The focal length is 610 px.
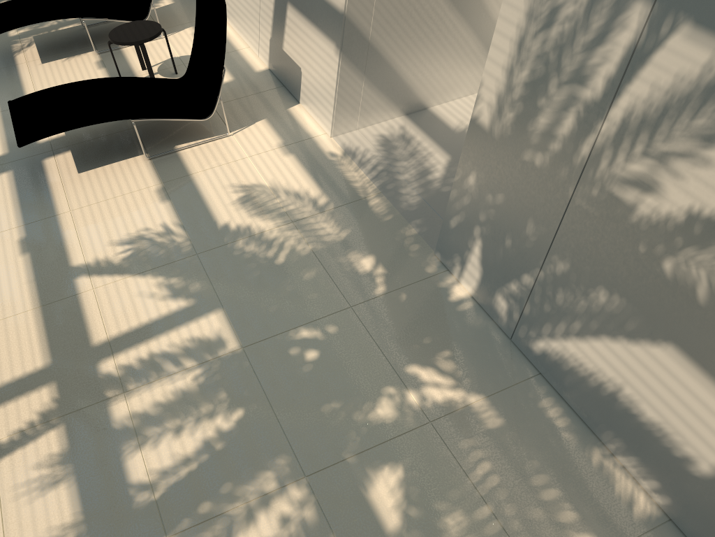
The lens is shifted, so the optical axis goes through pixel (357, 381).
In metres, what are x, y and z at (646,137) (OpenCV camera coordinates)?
(1.35, -1.14, 2.84)

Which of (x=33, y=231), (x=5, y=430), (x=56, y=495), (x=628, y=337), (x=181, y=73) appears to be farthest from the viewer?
(x=181, y=73)

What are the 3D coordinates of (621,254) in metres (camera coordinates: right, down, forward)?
(1.35, -0.65, 3.11)

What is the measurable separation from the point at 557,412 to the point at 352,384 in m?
1.27

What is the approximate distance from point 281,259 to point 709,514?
331 centimetres

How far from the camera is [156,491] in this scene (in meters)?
3.50

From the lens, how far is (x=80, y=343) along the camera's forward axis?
4.28m

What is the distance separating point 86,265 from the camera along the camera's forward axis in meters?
4.83

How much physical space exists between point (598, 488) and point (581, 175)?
1.69 meters

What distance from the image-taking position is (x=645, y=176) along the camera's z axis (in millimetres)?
2886

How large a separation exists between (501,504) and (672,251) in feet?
5.01

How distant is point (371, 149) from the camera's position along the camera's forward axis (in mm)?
5635

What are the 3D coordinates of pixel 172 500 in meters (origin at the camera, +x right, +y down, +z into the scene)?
(-1.05, 0.68, 3.46)

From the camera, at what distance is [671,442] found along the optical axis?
10.2 feet

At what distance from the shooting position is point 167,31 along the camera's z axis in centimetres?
762

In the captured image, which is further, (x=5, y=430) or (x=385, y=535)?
(x=5, y=430)

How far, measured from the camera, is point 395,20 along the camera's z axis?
208 inches

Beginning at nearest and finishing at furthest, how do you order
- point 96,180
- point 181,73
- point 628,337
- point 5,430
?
point 628,337 < point 5,430 < point 96,180 < point 181,73

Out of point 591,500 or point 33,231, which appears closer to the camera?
point 591,500

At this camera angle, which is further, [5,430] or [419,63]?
[419,63]

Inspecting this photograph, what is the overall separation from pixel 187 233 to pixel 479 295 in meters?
2.45

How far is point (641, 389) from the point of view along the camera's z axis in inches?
126

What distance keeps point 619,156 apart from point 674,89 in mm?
383
